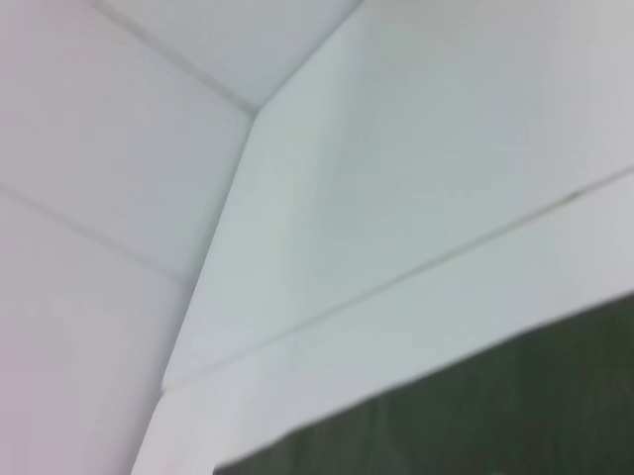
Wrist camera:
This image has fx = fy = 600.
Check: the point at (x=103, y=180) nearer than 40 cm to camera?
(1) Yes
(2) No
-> (2) No
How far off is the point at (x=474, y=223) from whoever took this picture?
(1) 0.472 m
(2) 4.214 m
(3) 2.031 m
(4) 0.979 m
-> (1) 0.472 m
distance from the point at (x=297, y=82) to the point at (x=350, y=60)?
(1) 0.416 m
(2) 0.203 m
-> (2) 0.203 m
